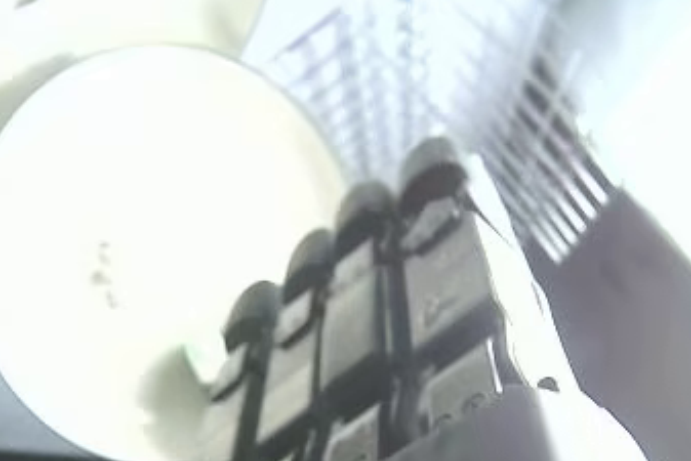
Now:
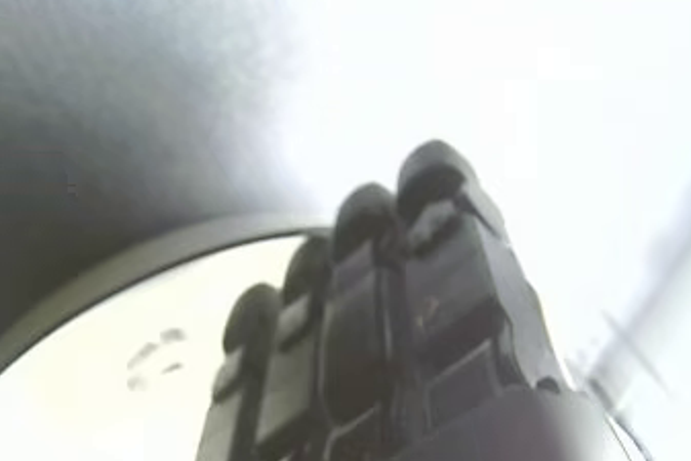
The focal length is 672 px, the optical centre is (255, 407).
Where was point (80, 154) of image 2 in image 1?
out of view
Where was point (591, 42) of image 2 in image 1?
out of view
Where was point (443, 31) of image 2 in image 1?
out of view
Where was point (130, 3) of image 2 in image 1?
out of view
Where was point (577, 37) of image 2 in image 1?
out of view
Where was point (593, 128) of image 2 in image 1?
out of view
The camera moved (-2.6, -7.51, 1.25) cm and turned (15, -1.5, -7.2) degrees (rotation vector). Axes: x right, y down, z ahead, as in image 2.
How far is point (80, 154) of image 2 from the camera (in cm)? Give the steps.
Same point in image 1: out of view, so can't triangulate
Depth by eye ≈ 17.0 cm
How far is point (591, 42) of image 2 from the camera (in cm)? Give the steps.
Same point in image 1: out of view, so can't triangulate
Depth by eye ≈ 22.6 cm
